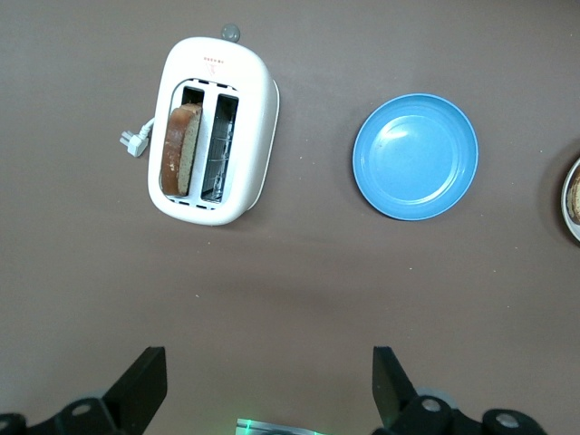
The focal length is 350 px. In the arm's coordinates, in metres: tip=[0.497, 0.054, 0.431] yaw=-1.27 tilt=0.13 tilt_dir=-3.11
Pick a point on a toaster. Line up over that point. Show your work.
Toaster: pixel (216, 74)
Spot straight below the gripper: (295, 203)
Gap right in the image ≈ -0.084 m
Gap up in the image ≈ 0.177 m
Image right, in the arm's axes = (cos(yaw), sin(yaw)) = (cos(-1.27), sin(-1.27)) = (0.296, -0.955)
Image up, in the arm's axes = (-sin(yaw), cos(yaw)) = (0.955, 0.296)
Move = gap right × image right + gap up × image up = -0.084 × (0.296, -0.955) + 0.177 × (0.955, 0.296) = (0.144, 0.133) m
Target = tip + move = (0.497, 0.054) + (0.144, 0.133) = (0.641, 0.187) m
Length of the move = √(0.144² + 0.133²) = 0.196 m
Already lined up (within 0.02 m)? 0.196 ≥ 0.02, so no
